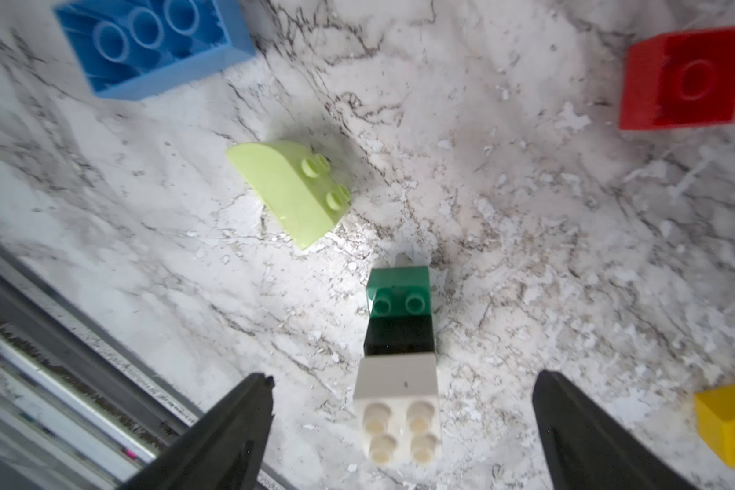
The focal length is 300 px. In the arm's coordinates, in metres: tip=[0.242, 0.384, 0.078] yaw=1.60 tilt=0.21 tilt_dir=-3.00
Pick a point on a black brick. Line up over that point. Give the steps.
Black brick: pixel (399, 340)
Where the gripper would land: (400, 311)
Offset right in the image ~ 0.001 m
Offset up in the image ~ -0.007 m
Image right, in the arm's axes = (cos(yaw), sin(yaw)) = (cos(1.60), sin(1.60)) = (-0.029, 1.000)
Image up, in the arm's axes = (-sin(yaw), cos(yaw)) = (-1.000, -0.029)
Move = offset right * image right + offset up * image up = 0.001 * (-0.029, 1.000) + (-0.007) * (-1.000, -0.029) = (0.007, 0.001) m
New position = tip + move = (0.242, 0.384) + (0.007, 0.001) = (0.249, 0.385) m
Distance to move = sqrt(0.007**2 + 0.001**2) = 0.007 m
Lined up to begin with (within 0.02 m)? 0.007 < 0.02, so yes
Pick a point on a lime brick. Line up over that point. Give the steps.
Lime brick: pixel (287, 190)
Where the gripper would land: (400, 311)
Offset right in the image ~ -0.045 m
Offset up in the image ~ 0.054 m
Image right, in the arm's axes = (cos(yaw), sin(yaw)) = (cos(1.60), sin(1.60)) = (-0.029, 1.000)
Image up, in the arm's axes = (-sin(yaw), cos(yaw)) = (-1.000, -0.029)
Move = offset right * image right + offset up * image up = -0.045 * (-0.029, 1.000) + 0.054 * (-1.000, -0.029) = (-0.053, -0.047) m
New position = tip + move = (0.242, 0.384) + (-0.053, -0.047) = (0.189, 0.337) m
Distance to move = sqrt((-0.053)**2 + (-0.047)**2) = 0.071 m
Lined up to begin with (within 0.02 m)? 0.071 >= 0.02, so no
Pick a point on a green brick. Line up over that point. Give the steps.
Green brick: pixel (399, 288)
Where the gripper would land: (400, 311)
Offset right in the image ~ 0.000 m
Offset up in the image ~ 0.009 m
Image right, in the arm's axes = (cos(yaw), sin(yaw)) = (cos(1.60), sin(1.60)) = (-0.029, 1.000)
Image up, in the arm's axes = (-sin(yaw), cos(yaw)) = (-1.000, -0.029)
Move = offset right * image right + offset up * image up = 0.000 * (-0.029, 1.000) + 0.009 * (-1.000, -0.029) = (-0.009, 0.000) m
New position = tip + move = (0.242, 0.384) + (-0.009, 0.000) = (0.233, 0.384) m
Distance to move = sqrt((-0.009)**2 + 0.000**2) = 0.009 m
Lined up to begin with (within 0.02 m)? 0.009 < 0.02, so yes
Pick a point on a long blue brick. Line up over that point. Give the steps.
Long blue brick: pixel (155, 30)
Where the gripper would land: (400, 311)
Offset right in the image ~ -0.101 m
Offset up in the image ~ 0.113 m
Image right, in the arm's axes = (cos(yaw), sin(yaw)) = (cos(1.60), sin(1.60)) = (-0.029, 1.000)
Image up, in the arm's axes = (-sin(yaw), cos(yaw)) = (-1.000, -0.029)
Move = offset right * image right + offset up * image up = -0.101 * (-0.029, 1.000) + 0.113 * (-1.000, -0.029) = (-0.110, -0.104) m
New position = tip + move = (0.242, 0.384) + (-0.110, -0.104) = (0.132, 0.280) m
Distance to move = sqrt((-0.110)**2 + (-0.104)**2) = 0.151 m
Lined up to begin with (within 0.02 m)? 0.151 >= 0.02, so no
